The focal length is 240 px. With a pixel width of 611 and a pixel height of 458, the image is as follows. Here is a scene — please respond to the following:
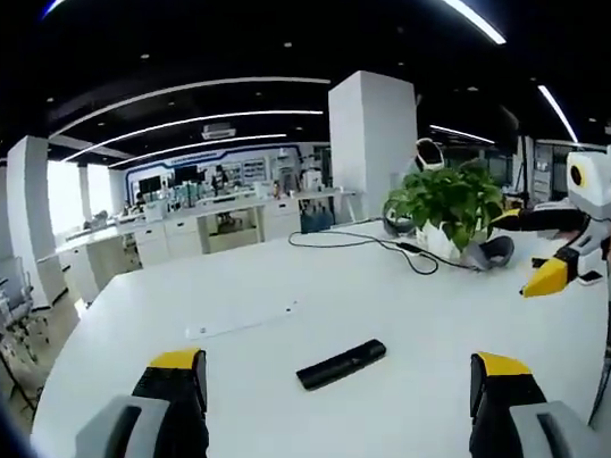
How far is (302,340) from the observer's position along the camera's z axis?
41.3 cm

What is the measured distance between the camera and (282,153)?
491.3cm

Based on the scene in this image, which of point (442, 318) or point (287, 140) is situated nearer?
point (442, 318)

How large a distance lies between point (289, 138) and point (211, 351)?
527.7 cm

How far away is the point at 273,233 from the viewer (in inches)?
110.57

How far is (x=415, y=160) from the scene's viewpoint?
5.507ft

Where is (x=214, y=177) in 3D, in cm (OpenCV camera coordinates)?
(-200.7, -109.7, 487.2)

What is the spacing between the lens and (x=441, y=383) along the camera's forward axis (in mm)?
251

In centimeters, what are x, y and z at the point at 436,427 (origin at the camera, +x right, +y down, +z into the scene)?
(14.8, 24.5, 18.3)

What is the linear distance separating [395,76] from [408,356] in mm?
3778

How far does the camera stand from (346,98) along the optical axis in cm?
308.5

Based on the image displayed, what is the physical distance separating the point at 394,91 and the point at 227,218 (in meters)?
3.628

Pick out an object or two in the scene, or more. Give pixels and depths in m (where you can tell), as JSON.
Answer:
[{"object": "black remote control", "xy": [342, 363], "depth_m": 0.328}, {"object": "potted plant", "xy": [448, 201], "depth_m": 0.590}, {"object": "white table", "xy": [249, 284], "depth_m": 0.668}, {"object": "black cable", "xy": [363, 241]}]

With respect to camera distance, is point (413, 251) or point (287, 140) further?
point (287, 140)

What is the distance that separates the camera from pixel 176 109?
11.828 ft

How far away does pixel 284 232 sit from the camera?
111.41 inches

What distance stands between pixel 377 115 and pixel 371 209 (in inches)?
51.56

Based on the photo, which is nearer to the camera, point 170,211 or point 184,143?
point 170,211
